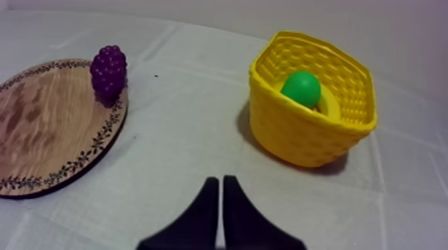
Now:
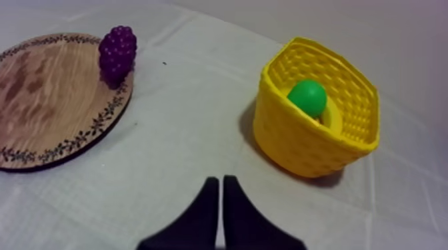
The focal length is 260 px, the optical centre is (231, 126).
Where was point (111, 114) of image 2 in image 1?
[110, 131]
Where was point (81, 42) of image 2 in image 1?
[72, 67]
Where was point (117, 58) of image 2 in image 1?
[109, 77]
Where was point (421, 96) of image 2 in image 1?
[417, 71]
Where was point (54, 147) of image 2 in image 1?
[58, 170]
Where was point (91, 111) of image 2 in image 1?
[90, 131]
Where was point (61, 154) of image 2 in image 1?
[65, 176]
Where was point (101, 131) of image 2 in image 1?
[102, 149]
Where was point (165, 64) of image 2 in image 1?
[156, 76]
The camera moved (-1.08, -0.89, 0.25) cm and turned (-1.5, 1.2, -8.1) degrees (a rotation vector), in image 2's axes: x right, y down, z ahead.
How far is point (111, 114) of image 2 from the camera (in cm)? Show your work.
In image 1: (110, 131)
Lens distortion: too large to triangulate
Depth by eye ≈ 31.4 cm
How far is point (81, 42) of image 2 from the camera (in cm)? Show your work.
In image 1: (72, 67)
Lens distortion: too large to triangulate
Depth by eye ≈ 40.1 cm
